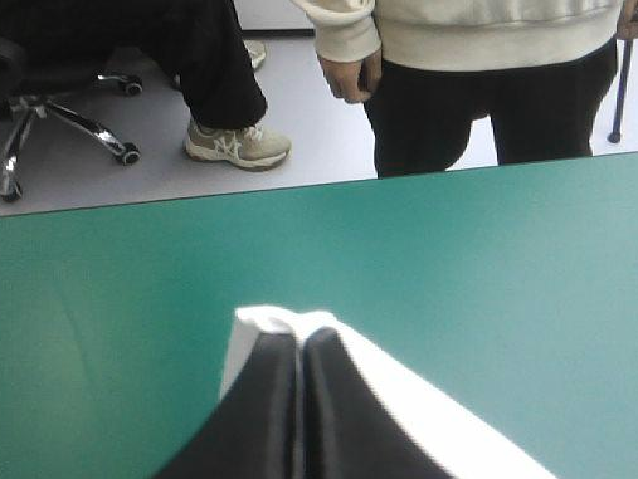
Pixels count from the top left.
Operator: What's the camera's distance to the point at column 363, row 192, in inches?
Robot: Depth: 23.3 inches.
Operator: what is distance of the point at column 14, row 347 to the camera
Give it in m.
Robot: 0.492 metres from the camera.
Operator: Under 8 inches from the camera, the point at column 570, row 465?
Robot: no
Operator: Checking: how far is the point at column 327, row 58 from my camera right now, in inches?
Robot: Roughly 30.4 inches from the viewpoint.
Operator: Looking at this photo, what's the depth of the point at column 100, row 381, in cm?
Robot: The camera is 47.4 centimetres from the point at column 100, row 381.
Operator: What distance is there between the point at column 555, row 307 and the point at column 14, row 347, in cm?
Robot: About 43.2 centimetres.
